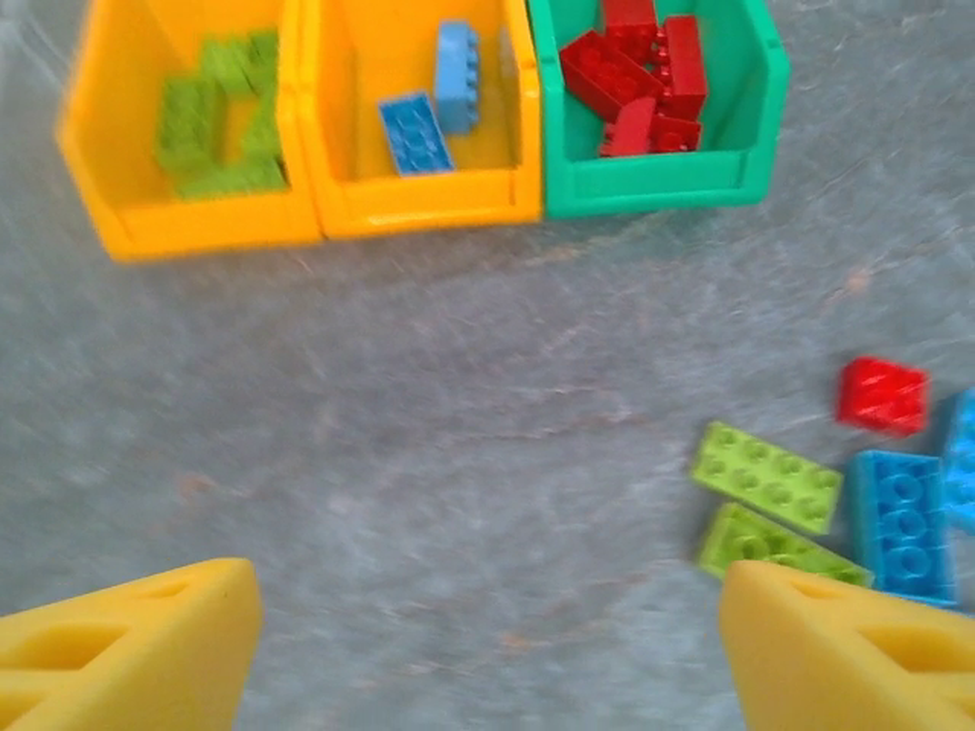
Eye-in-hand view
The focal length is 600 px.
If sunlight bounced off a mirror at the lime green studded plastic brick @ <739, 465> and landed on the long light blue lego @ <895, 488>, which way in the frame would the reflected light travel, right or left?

Right.

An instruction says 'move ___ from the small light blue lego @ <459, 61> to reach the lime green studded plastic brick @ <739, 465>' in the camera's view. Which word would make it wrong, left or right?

Left.

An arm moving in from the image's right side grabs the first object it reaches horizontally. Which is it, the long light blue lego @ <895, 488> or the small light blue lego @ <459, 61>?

The long light blue lego.

